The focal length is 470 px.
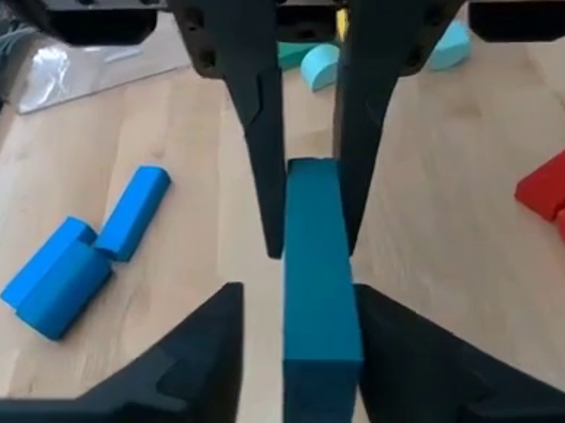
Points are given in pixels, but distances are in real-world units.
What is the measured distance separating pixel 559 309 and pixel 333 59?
238 millimetres

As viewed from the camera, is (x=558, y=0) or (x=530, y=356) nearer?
(x=558, y=0)

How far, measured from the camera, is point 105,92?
46.2 centimetres

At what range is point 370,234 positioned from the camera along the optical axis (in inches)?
11.43

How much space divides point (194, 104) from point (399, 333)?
1.194 feet

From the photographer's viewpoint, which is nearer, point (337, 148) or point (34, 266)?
point (337, 148)

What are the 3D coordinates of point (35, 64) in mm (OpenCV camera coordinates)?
(-279, -166, 521)

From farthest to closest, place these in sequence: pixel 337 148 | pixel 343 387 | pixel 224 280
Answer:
pixel 224 280 → pixel 337 148 → pixel 343 387

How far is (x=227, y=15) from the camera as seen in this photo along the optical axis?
0.407 feet

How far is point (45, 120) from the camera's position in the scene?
0.461 meters

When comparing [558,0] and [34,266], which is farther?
[34,266]

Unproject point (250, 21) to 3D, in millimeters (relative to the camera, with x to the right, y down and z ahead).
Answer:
(-9, -50, 125)

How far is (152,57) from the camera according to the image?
0.472m

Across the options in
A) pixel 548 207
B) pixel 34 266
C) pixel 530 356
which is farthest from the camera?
pixel 34 266

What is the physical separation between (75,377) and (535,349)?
0.255 m

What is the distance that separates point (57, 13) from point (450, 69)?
0.938ft

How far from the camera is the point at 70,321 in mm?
300

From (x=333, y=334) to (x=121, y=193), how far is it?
0.318 m

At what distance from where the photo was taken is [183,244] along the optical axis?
12.67 inches

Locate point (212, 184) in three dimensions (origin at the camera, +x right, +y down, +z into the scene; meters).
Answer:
(-0.052, -0.020, 0.349)

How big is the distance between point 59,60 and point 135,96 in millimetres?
142

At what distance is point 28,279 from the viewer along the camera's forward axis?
31.7 centimetres

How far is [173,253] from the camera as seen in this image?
31.9 centimetres
